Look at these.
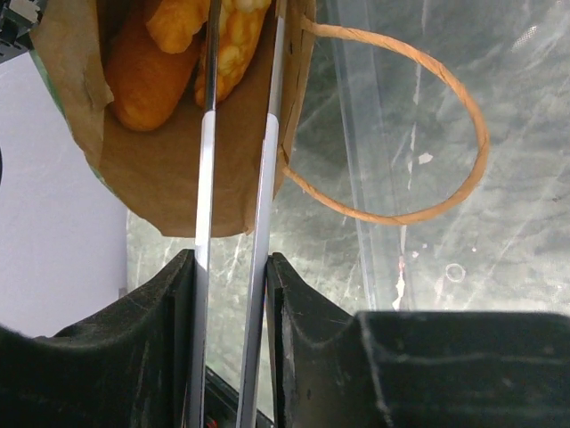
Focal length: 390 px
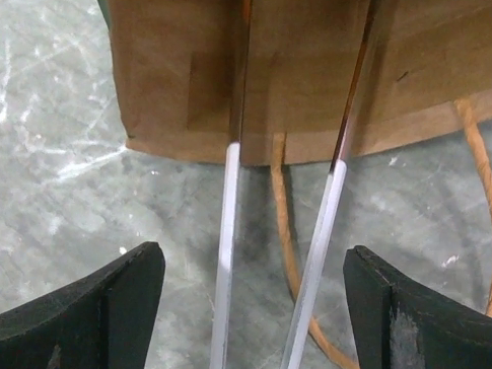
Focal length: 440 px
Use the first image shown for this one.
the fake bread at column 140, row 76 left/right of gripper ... left
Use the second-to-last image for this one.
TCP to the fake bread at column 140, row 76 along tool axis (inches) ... 6.0
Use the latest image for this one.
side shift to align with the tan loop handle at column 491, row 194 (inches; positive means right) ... 3.8
